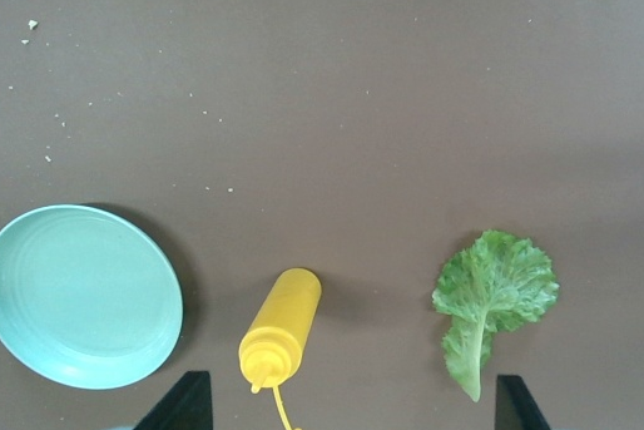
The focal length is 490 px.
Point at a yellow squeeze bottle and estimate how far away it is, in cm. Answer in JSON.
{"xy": [275, 341], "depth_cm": 35.5}
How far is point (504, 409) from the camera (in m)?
0.136
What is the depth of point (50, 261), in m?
0.487
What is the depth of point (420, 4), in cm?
43.2
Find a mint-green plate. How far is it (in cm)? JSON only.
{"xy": [84, 307], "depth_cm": 50.1}
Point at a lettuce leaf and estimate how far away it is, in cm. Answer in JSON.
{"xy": [496, 287], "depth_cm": 48.0}
